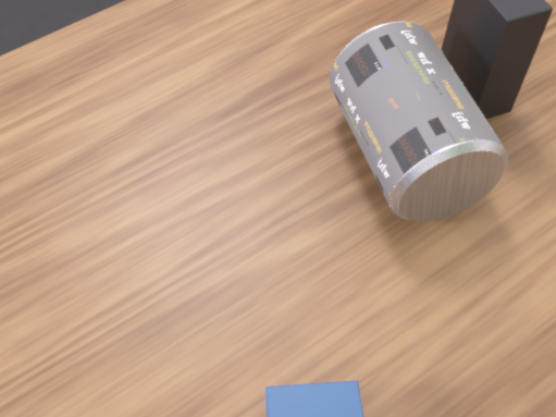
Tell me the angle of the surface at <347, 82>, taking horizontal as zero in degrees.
67
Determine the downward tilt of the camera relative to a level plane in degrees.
56
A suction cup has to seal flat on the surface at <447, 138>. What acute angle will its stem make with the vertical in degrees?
10
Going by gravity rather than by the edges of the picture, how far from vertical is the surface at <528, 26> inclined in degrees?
0
